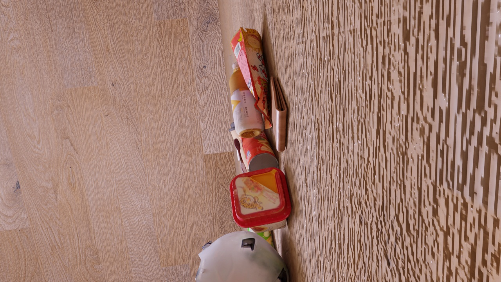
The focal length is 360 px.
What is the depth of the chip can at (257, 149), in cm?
88.5
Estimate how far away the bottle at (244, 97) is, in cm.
86.1
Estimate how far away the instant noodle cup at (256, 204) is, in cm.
74.9
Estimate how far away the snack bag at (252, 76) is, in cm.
79.0
